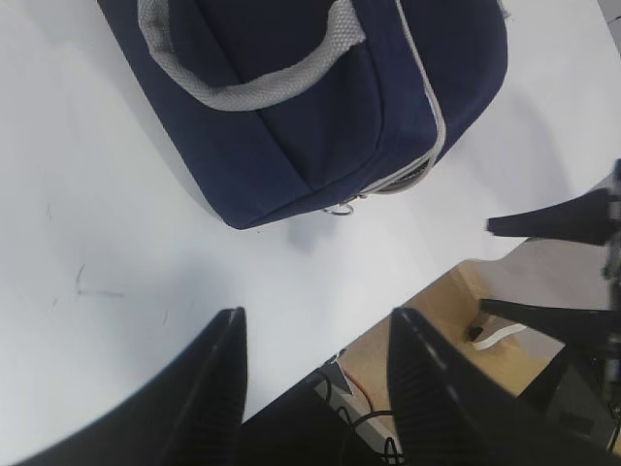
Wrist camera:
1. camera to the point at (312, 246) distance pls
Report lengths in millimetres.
425
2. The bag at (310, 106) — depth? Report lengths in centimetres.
22.4
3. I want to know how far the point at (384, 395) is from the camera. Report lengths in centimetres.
130.0
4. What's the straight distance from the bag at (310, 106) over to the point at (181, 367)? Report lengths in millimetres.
159
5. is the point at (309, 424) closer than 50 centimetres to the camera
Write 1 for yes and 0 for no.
0
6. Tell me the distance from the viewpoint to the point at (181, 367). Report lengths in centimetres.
8.8
